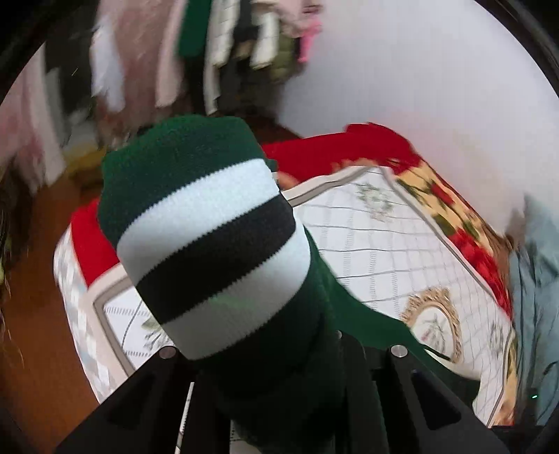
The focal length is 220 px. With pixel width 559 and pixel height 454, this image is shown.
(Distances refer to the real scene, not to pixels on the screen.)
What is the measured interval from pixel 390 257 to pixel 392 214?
0.524 feet

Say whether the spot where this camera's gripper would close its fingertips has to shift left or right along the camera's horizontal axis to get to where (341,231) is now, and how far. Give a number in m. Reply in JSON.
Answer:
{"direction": "right", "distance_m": 0.110}

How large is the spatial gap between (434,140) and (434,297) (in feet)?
3.237

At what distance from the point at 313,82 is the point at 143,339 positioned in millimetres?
1612

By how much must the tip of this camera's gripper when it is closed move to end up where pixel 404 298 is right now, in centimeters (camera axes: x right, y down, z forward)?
(22.4, 8.0, 20.4)

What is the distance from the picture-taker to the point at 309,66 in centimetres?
113.9

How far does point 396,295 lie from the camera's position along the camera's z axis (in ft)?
1.095

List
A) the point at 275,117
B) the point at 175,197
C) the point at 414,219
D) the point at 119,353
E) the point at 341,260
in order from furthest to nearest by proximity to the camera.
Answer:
the point at 275,117, the point at 414,219, the point at 341,260, the point at 119,353, the point at 175,197

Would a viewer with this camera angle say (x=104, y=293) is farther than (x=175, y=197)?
Yes

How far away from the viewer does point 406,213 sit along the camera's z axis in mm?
523

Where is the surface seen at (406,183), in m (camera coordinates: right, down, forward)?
(0.452, -0.192, 0.671)

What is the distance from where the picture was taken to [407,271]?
380 mm

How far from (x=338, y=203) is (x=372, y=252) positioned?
0.441ft

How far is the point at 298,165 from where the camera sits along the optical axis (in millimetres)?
501

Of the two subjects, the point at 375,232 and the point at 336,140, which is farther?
the point at 336,140

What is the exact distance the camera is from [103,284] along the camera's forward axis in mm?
218

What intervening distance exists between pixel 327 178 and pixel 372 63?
1048 mm

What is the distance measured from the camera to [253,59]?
0.831m

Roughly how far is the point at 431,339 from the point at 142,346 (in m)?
0.460

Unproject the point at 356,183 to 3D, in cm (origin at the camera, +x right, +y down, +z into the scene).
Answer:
(19.5, -14.0, 53.5)

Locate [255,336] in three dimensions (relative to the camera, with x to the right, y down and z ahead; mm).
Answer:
(-7, 26, 51)

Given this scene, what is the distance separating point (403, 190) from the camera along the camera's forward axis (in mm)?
619

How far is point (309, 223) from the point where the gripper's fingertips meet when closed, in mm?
265

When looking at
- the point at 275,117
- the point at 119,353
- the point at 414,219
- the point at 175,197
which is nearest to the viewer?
the point at 175,197

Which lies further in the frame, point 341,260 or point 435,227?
point 435,227

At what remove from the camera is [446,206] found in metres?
0.699

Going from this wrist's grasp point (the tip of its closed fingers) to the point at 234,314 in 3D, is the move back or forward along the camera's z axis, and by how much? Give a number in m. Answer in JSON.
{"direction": "back", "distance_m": 0.080}
